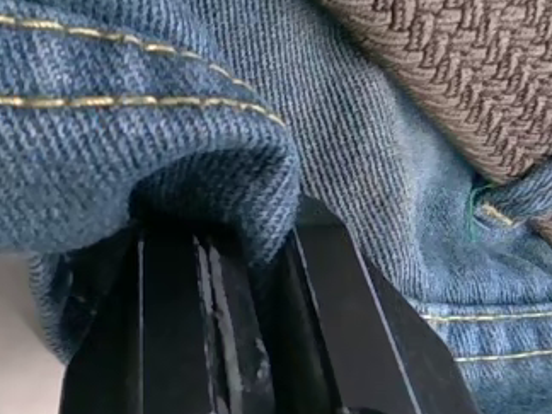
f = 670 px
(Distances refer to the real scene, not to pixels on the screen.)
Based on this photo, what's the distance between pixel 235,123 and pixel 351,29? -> ~0.04 metres
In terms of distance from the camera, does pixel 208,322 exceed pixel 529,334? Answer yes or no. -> No
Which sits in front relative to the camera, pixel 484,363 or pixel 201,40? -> Looks like pixel 201,40.
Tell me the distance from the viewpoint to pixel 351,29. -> Close to 0.11 metres.
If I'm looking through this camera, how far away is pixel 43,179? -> Estimated at 0.06 metres.
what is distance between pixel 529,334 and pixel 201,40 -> Best guess: 0.09 metres.
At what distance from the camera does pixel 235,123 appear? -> About 0.07 metres from the camera.
